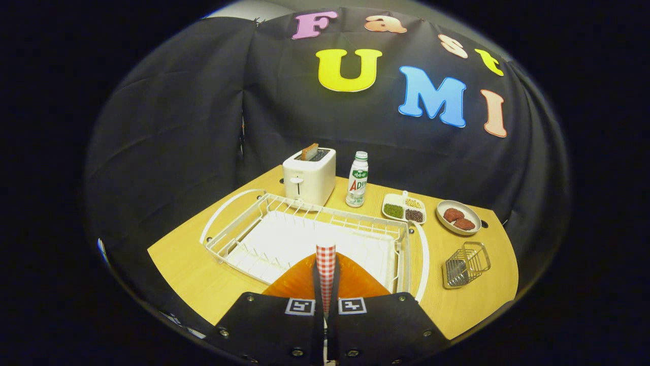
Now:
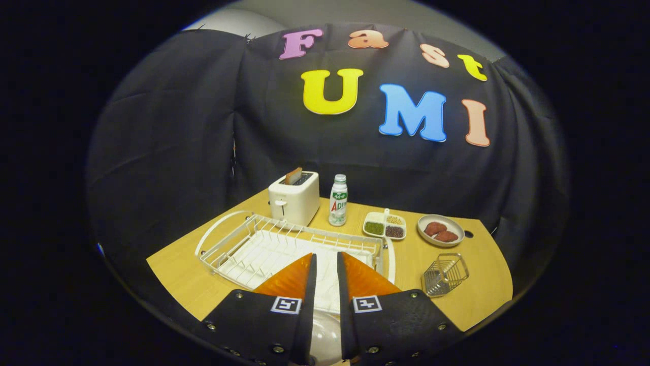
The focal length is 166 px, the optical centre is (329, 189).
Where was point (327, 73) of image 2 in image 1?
[343, 52]
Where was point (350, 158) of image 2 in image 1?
[367, 136]
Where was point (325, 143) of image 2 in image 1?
[341, 120]
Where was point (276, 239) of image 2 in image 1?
[292, 221]
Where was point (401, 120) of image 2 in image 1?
[421, 102]
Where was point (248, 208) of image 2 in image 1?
[260, 186]
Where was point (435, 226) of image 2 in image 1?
[453, 213]
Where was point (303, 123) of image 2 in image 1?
[318, 100]
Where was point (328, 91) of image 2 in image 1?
[345, 69]
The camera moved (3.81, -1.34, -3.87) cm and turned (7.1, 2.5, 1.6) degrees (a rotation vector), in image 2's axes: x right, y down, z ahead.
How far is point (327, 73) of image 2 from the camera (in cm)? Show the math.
Same point in image 1: (343, 52)
Lens distortion: too large to triangulate
Estimated depth ≈ 67.1 cm
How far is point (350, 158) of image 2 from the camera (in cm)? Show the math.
Same point in image 1: (367, 136)
Lens distortion: too large to triangulate
Estimated depth ≈ 79.7 cm
